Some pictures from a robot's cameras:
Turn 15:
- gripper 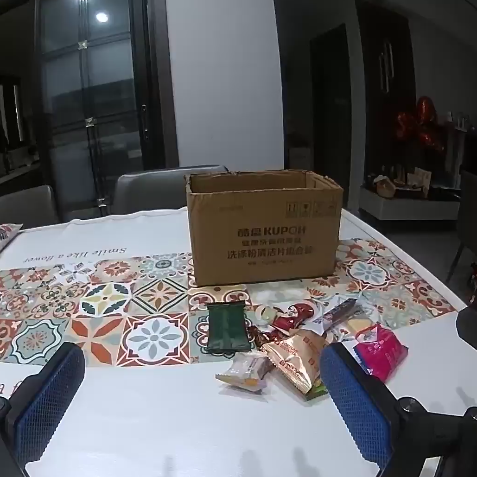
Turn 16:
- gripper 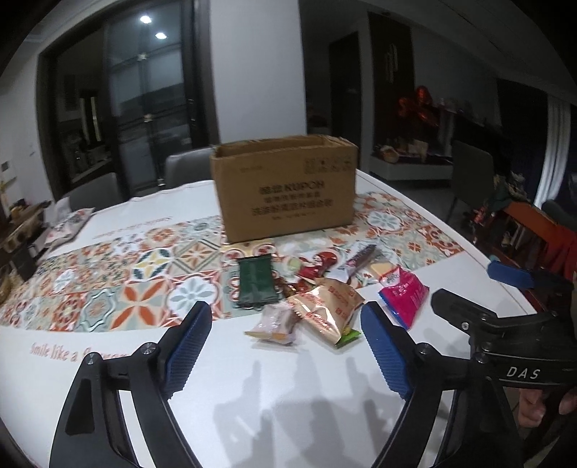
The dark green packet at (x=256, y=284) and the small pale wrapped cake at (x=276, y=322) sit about 0.080m from each other.
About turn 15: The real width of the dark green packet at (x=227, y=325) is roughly 0.047m.
